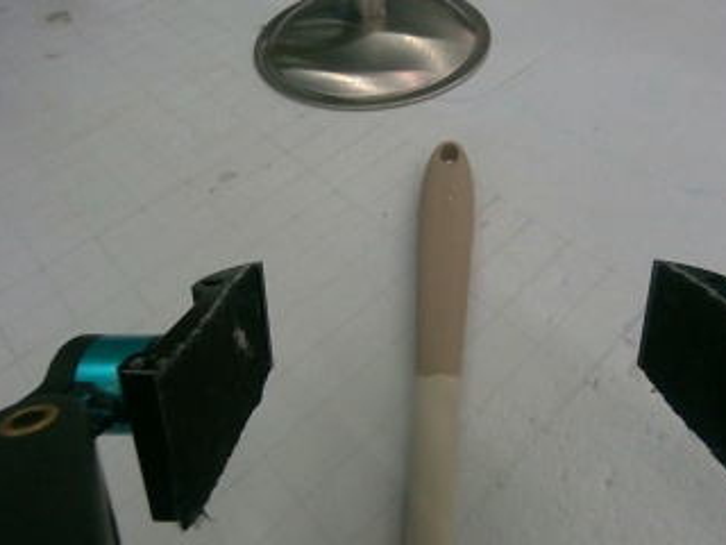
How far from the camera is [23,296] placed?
219 millimetres

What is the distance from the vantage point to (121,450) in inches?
6.82

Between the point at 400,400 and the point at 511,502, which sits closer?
the point at 511,502

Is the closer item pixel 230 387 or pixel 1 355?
pixel 230 387

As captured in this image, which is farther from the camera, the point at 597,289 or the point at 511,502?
the point at 597,289

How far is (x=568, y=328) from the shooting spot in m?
0.18

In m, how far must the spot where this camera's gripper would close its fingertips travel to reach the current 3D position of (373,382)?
0.07

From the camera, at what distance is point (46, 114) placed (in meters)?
0.30

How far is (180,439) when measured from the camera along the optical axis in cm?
6.8

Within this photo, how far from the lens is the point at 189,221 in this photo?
23.4cm

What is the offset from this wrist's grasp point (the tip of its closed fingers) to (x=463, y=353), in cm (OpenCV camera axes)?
(1.9, 2.3, 6.7)

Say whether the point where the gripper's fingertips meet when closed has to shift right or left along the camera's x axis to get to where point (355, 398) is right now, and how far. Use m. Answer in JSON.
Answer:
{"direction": "left", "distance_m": 0.021}

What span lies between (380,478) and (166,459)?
104 mm

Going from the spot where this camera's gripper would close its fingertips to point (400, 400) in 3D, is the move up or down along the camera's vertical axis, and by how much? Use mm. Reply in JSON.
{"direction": "down", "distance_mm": 38}

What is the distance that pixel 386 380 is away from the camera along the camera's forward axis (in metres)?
0.18

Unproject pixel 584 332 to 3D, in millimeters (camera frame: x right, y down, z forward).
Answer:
(82, 22, 177)

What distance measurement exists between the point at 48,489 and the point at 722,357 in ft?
0.29

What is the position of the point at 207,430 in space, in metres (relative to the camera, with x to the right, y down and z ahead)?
(-0.023, 0.023, 0.074)

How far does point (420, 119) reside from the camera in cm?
26.0

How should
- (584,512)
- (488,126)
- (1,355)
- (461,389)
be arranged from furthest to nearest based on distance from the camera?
(488,126)
(1,355)
(461,389)
(584,512)

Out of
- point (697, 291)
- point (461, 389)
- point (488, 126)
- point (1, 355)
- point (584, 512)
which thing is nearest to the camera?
point (697, 291)

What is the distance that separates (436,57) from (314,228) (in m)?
0.14

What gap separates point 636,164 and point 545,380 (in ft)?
0.41

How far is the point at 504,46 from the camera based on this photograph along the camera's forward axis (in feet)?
0.96

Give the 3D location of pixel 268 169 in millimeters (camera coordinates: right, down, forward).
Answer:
(-46, -51, 249)

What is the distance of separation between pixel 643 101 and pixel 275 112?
0.20 meters
